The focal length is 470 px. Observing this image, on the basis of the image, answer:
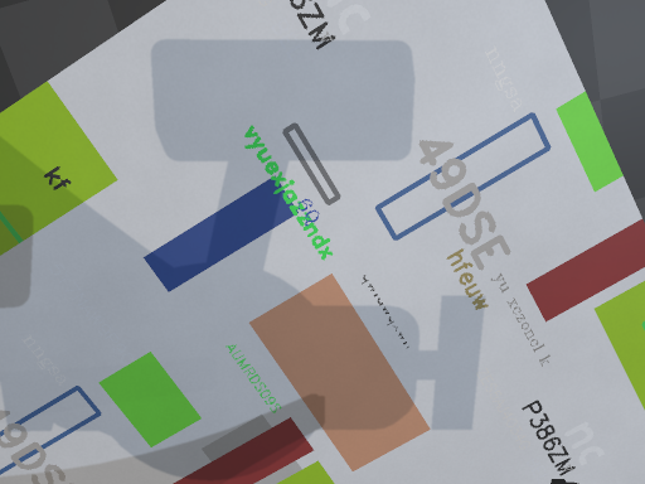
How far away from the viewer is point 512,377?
146 millimetres

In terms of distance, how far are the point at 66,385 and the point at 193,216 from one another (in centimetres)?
6.6

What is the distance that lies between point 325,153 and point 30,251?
0.285ft

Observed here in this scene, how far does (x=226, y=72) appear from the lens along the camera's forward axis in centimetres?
12.3

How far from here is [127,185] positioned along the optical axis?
129mm

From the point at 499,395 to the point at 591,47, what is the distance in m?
0.103

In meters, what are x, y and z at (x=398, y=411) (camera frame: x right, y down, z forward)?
(0.024, 0.053, 0.147)

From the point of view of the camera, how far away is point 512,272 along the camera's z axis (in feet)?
0.454

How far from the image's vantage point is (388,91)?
4.94 inches

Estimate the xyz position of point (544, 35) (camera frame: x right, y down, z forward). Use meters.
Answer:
(0.058, -0.054, 0.124)

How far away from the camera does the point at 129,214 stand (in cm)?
13.1

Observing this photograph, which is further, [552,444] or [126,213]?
[552,444]

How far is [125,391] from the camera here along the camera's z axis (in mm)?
143

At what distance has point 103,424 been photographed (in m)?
0.145

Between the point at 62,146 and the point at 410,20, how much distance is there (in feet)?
0.320

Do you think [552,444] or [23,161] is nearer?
[23,161]

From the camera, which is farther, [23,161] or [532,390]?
[532,390]

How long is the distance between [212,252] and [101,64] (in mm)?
56

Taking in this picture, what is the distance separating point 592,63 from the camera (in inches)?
4.95

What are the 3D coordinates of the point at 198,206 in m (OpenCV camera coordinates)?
(-0.034, -0.010, 0.131)

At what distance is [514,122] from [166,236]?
0.101 metres
